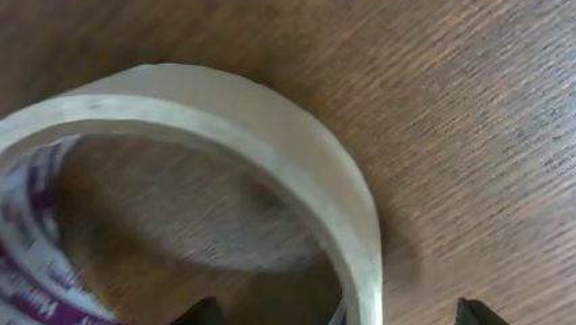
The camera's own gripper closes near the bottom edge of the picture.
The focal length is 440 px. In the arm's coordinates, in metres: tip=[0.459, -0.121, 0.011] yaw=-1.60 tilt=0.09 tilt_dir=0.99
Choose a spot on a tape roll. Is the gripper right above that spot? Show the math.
Tape roll: pixel (194, 106)
Where the gripper would land: (341, 319)
Gap right in the picture ≈ -0.023 m
Gap up in the picture ≈ 0.048 m
Picture right, in the arm's axes = (cos(yaw), sin(yaw)) = (cos(-1.60), sin(-1.60)) = (-0.029, -1.000)
Picture up, in the arm's axes = (-sin(yaw), cos(yaw)) = (1.000, -0.029)
Move = gap right × picture right + gap up × picture up = -0.023 × (-0.029, -1.000) + 0.048 × (1.000, -0.029) = (0.049, 0.022) m
New position = tip + move = (0.459, -0.121) + (0.049, 0.022) = (0.508, -0.099) m
Length of the move = √(0.049² + 0.022²) = 0.054 m
Lined up (within 0.02 m)? 0.054 ≥ 0.02, so no
